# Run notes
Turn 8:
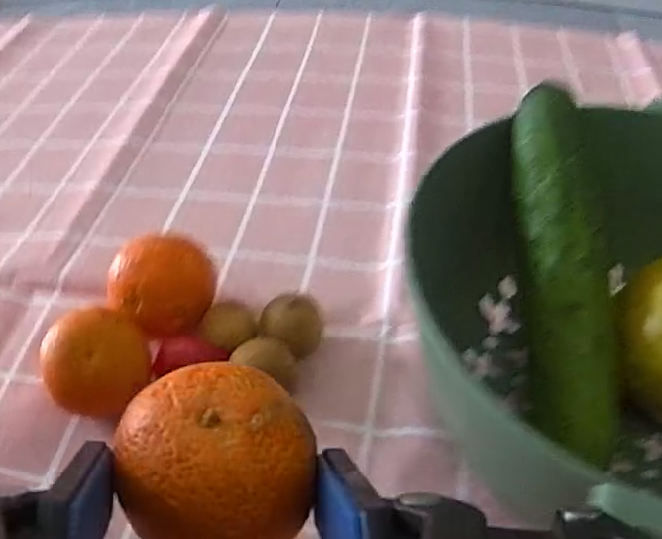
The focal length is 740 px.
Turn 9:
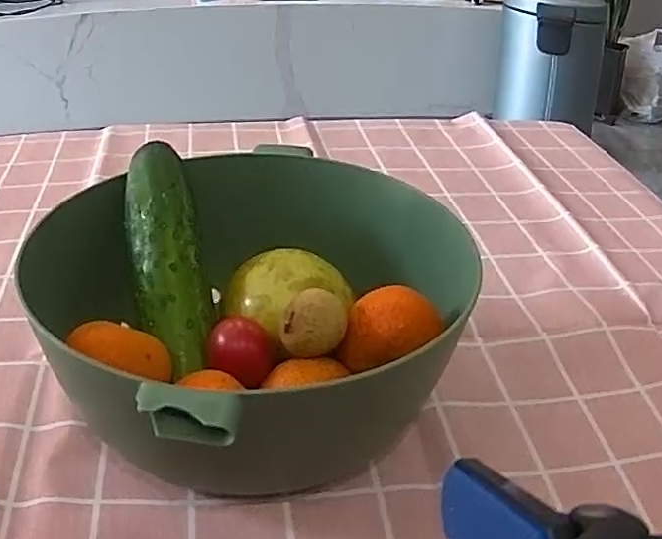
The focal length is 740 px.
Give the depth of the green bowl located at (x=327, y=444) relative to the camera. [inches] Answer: approx. 9.9 in
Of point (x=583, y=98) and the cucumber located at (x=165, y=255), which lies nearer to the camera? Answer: the cucumber located at (x=165, y=255)
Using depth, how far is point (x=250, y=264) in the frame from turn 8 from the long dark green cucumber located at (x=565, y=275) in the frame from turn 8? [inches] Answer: approx. 6.2 in
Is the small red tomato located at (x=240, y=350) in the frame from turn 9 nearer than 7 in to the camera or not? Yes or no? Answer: no
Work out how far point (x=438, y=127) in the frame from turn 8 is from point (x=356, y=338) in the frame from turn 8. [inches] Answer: approx. 7.0 in
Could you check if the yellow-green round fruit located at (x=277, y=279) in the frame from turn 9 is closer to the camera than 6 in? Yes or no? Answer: no
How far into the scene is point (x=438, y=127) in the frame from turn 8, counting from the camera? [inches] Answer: approx. 17.3 in
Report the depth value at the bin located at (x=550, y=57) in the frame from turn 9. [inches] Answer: approx. 60.0 in
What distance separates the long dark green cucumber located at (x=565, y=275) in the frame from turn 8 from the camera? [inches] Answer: approx. 9.8 in
